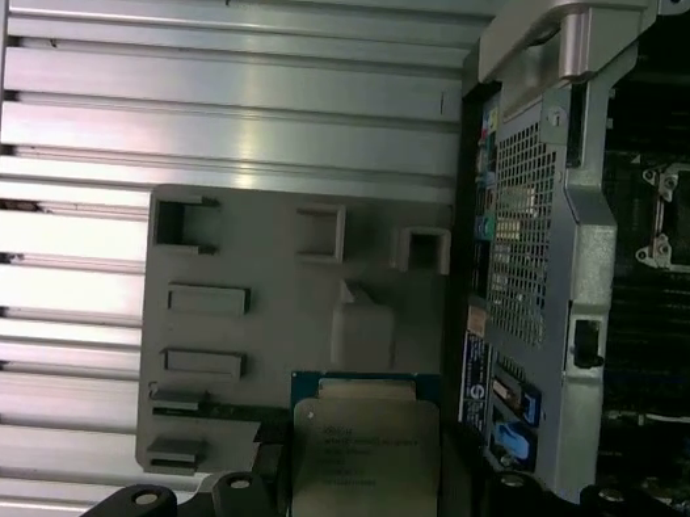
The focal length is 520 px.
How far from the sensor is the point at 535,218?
0.836 feet

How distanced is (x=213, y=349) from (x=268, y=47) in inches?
8.69

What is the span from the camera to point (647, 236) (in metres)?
0.36

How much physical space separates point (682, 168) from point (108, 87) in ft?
1.35

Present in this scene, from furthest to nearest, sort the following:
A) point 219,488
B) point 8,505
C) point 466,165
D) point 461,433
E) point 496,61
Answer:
1. point 8,505
2. point 466,165
3. point 496,61
4. point 461,433
5. point 219,488

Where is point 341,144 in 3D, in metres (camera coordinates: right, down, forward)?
(-0.003, -0.082, 0.373)

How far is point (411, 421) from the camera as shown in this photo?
14.9cm

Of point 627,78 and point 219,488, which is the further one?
point 627,78

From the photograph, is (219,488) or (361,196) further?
(361,196)

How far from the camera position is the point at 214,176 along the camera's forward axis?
0.37 m

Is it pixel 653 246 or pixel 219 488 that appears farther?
pixel 653 246

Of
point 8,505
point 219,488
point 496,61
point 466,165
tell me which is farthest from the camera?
point 8,505

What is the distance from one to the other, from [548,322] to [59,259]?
33.3cm

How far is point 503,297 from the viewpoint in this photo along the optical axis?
0.30m

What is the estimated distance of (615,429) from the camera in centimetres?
36.9

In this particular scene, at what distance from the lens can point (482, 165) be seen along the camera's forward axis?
1.135ft

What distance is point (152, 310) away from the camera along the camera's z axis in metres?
0.37

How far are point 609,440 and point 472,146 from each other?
228mm

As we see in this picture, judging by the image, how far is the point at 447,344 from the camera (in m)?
0.37

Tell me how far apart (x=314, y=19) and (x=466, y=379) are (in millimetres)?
279

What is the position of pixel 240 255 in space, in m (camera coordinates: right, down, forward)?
(-0.075, -0.002, 0.369)

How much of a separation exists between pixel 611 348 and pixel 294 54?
1.009 feet

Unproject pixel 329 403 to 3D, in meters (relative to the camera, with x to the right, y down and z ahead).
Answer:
(-0.004, 0.041, 0.148)
